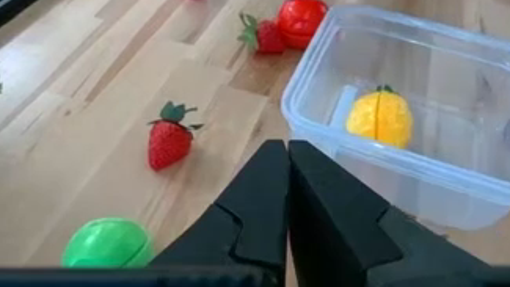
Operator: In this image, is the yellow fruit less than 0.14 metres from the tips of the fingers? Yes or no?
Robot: no
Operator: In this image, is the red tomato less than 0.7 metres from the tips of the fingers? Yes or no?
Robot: yes
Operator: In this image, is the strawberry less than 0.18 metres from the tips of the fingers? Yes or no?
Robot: no
